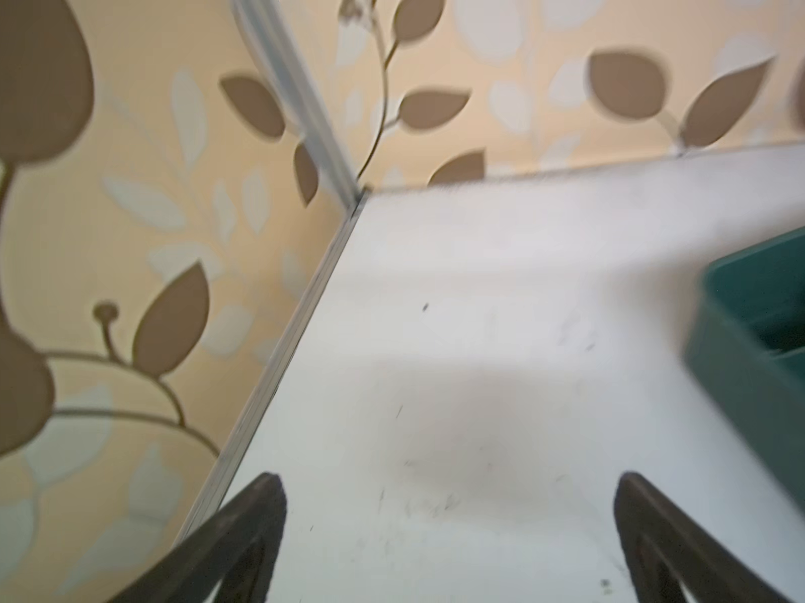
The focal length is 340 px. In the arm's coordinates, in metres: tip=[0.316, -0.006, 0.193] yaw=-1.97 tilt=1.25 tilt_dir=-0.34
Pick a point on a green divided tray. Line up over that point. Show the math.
Green divided tray: pixel (795, 325)
Spot straight below the gripper: (498, 583)
Offset right in the picture: about 0.267 m
Offset up in the picture: about 0.151 m
Picture right, in the arm's axes = (cos(yaw), sin(yaw)) = (cos(-1.97), sin(-1.97)) = (-0.389, -0.921)
Picture up, in the arm's axes = (-sin(yaw), cos(yaw)) = (0.921, -0.389)
Move = offset right * picture right + offset up * picture up = 0.267 * (-0.389, -0.921) + 0.151 * (0.921, -0.389) = (0.035, -0.305) m
Target = tip + move = (0.316, -0.006) + (0.035, -0.305) = (0.351, -0.311) m
Distance to move = sqrt(0.035^2 + (-0.305)^2) = 0.307 m
Lined up to begin with (within 0.02 m)? 0.307 >= 0.02, so no
